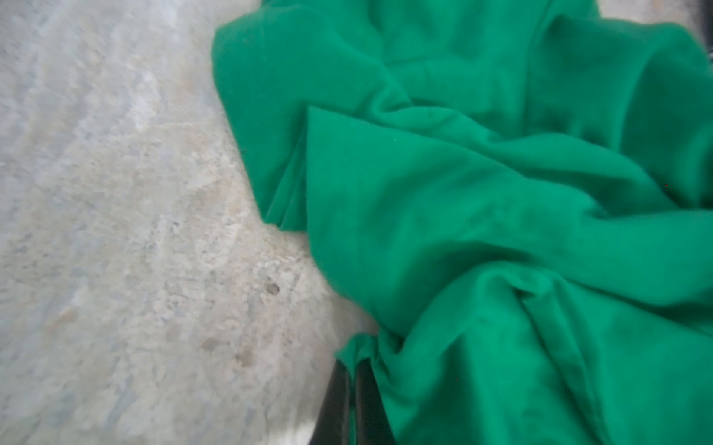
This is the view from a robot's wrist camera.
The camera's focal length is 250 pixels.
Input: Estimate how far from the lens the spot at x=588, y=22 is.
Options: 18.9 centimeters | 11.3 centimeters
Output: 11.3 centimeters
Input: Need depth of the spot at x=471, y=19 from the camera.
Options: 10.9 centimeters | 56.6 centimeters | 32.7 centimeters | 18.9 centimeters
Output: 10.9 centimeters
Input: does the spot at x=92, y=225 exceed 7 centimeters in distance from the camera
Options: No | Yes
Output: Yes
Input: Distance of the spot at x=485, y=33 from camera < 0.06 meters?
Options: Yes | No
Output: No
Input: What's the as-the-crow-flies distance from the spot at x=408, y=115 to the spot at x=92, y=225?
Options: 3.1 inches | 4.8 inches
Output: 4.8 inches
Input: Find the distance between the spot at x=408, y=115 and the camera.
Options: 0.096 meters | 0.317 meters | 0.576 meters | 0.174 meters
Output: 0.096 meters
